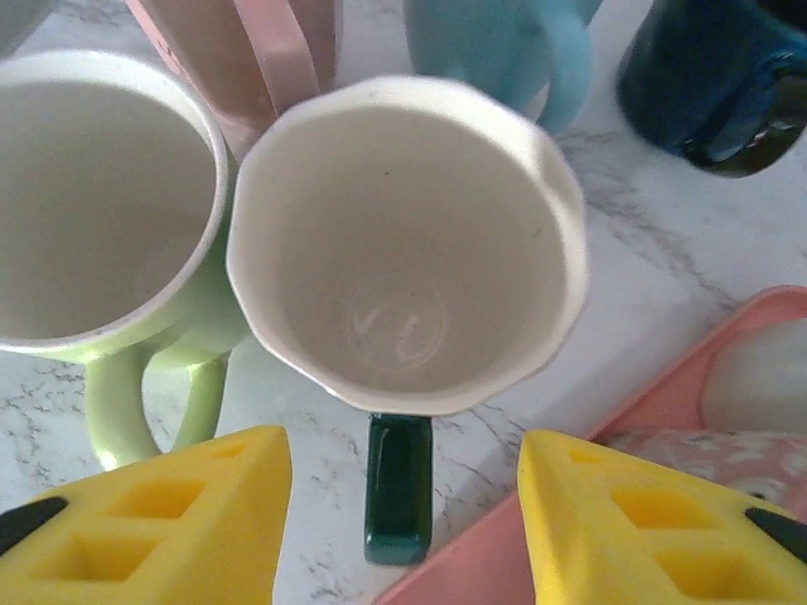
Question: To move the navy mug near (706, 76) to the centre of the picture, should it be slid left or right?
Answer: left

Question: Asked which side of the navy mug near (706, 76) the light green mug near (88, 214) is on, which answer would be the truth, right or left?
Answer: left

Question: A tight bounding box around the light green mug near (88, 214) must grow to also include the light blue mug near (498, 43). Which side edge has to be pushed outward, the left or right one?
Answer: right

